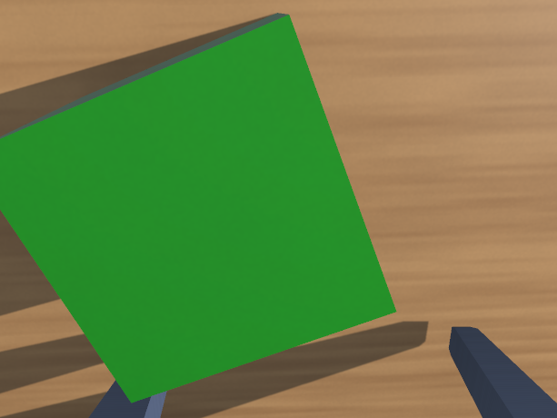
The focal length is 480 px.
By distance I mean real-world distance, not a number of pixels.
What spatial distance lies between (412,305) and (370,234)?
0.074 feet

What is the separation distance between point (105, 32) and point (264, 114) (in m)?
0.05

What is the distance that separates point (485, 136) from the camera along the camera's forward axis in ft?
0.33

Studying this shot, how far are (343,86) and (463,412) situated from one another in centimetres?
9.4

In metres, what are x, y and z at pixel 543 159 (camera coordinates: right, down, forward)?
(0.057, -0.011, 0.104)

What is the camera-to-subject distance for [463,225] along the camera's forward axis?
109 millimetres

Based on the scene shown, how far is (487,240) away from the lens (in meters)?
0.11

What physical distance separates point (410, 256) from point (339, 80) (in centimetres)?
4.4

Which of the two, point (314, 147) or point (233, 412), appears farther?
point (233, 412)

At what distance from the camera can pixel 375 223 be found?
108 millimetres

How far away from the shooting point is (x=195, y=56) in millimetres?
54

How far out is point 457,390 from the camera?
0.419 feet

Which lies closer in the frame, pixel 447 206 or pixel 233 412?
pixel 447 206

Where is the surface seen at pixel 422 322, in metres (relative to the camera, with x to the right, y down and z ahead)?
(0.036, 0.028, 0.119)

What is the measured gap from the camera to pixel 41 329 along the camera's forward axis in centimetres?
11.6

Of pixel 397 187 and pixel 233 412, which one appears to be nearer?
pixel 397 187

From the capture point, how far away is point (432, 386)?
5.00 inches
